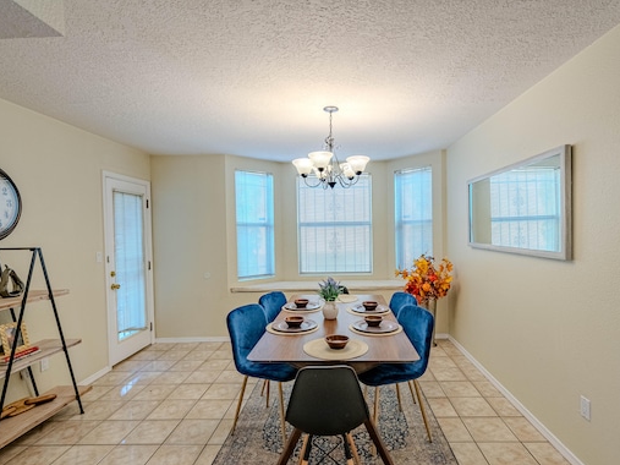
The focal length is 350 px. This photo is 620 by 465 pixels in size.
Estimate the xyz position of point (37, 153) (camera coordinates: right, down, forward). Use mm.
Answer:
(-2243, -650, 3119)

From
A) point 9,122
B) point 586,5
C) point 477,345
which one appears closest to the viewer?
point 586,5

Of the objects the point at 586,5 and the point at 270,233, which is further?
the point at 270,233

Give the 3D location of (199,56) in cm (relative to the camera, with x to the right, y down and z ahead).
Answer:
(-61, -99, 207)

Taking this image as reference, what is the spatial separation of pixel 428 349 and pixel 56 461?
2503mm

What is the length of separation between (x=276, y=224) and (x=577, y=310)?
3.91 m

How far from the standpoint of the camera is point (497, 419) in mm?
2518

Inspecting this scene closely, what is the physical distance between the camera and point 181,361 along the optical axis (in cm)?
407

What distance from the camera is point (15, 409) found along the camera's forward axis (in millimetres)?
2654

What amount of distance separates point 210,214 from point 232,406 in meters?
2.49

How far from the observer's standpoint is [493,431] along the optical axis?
7.75 feet

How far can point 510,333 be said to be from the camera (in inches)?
109

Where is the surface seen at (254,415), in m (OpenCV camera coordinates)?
(-0.42, 1.44, 2.77)

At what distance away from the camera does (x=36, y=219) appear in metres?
3.09

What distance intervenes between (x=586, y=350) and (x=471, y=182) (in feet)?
6.69

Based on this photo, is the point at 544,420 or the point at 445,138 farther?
the point at 445,138

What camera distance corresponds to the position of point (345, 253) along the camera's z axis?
17.0ft

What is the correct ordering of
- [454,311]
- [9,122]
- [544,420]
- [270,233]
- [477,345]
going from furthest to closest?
[270,233] → [454,311] → [477,345] → [9,122] → [544,420]

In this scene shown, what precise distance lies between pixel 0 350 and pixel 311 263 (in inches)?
136

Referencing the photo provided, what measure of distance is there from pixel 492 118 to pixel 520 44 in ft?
4.27

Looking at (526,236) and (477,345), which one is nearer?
(526,236)

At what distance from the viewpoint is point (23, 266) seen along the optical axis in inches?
117

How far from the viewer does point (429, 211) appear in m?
4.56
